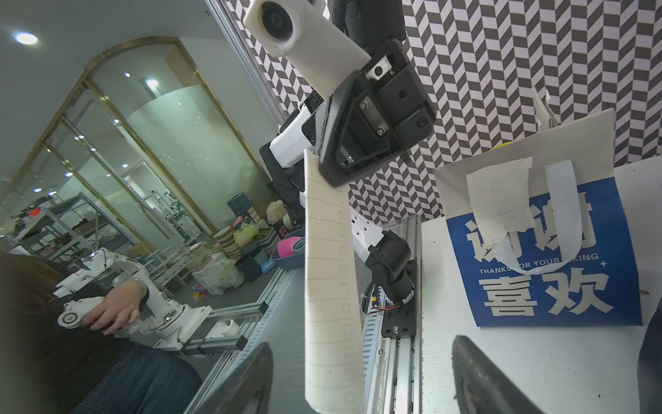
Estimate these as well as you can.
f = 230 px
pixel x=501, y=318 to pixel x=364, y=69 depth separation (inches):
7.2
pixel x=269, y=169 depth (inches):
18.8
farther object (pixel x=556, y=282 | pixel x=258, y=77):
pixel x=258, y=77
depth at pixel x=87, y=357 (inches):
24.2
